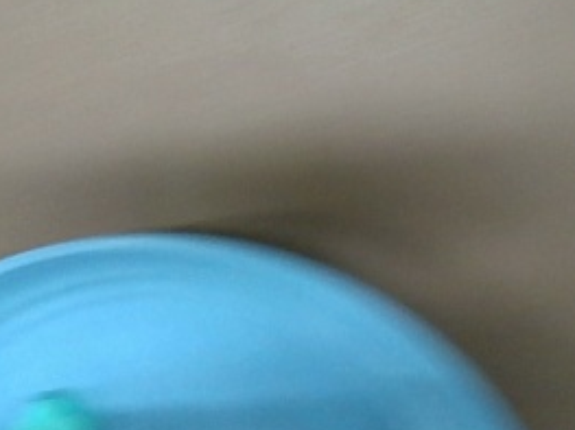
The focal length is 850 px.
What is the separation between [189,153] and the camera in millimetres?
211

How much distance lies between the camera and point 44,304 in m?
0.209

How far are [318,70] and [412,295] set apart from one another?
0.200ft

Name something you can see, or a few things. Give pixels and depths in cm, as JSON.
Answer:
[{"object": "small teal letter", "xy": [47, 428], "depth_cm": 21.4}, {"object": "blue plate", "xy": [245, 345], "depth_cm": 21.3}]

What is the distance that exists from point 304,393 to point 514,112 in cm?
8.7

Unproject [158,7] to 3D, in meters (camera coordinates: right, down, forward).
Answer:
(-0.032, -0.051, 0.206)

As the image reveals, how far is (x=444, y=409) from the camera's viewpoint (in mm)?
206

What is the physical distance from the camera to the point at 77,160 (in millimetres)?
212

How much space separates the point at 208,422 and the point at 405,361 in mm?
53

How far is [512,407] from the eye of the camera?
0.221 m

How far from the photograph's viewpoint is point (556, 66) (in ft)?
0.678

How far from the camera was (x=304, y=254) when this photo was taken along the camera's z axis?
21.5 centimetres

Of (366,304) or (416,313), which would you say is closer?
(366,304)

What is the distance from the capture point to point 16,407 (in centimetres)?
21.7

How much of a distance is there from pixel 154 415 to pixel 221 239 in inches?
1.95

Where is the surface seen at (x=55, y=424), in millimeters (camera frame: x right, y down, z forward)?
(-60, 54, 214)
